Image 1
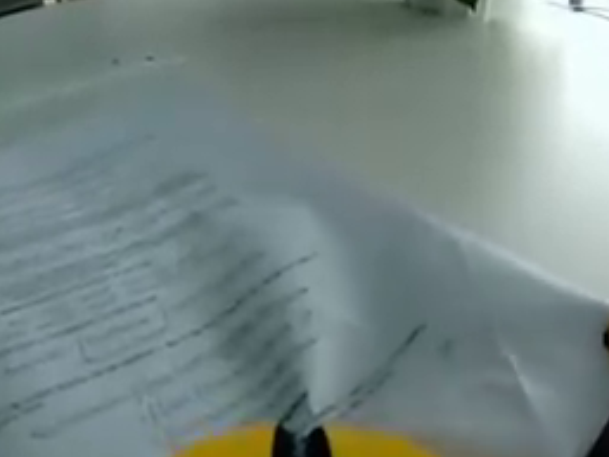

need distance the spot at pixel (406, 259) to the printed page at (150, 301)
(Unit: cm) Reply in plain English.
~9.2 centimeters
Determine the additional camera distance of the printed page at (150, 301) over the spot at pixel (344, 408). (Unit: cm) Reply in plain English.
Depth difference is 3.4 centimeters.
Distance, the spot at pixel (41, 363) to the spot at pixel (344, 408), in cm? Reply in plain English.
Estimated: 9.2 centimeters.
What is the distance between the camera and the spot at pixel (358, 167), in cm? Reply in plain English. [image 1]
26.7 centimeters.
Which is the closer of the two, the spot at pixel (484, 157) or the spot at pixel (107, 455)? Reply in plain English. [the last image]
The spot at pixel (107, 455), it seems.
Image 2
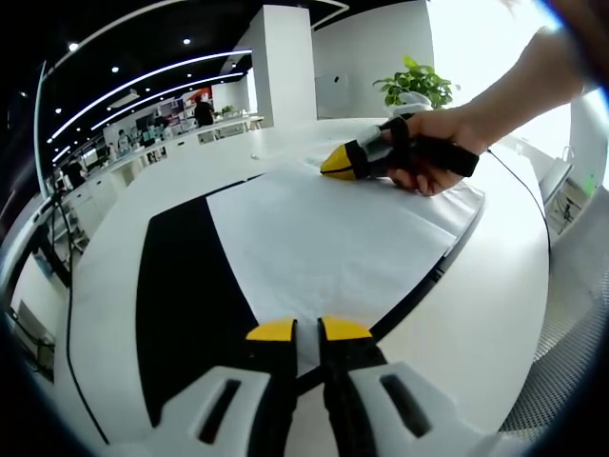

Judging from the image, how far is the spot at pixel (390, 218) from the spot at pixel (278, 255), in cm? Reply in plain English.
roughly 12.0 centimeters
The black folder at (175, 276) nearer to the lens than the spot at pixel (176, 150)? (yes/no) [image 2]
yes
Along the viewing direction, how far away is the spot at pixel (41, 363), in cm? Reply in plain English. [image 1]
13.6 centimeters or so.
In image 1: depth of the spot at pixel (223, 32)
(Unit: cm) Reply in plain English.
The camera is 53.5 centimeters from the spot at pixel (223, 32).
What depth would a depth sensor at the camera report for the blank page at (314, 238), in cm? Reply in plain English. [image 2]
The camera is 18.8 centimeters from the blank page at (314, 238).
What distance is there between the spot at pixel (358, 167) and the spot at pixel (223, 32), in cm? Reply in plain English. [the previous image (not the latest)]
Roughly 35.1 centimeters.
